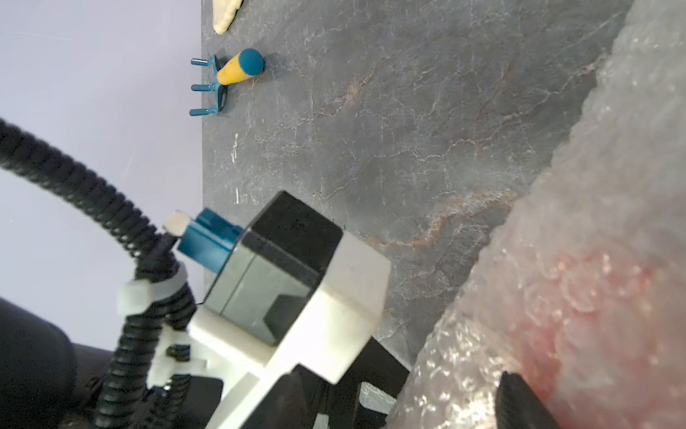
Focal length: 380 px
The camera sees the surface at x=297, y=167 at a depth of 34 cm.
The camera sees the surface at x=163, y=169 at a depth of 64 cm.
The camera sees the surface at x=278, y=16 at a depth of 35 cm.
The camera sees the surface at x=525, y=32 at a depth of 15 cm.
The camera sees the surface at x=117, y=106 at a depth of 60 cm.
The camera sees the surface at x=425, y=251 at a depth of 22 cm.
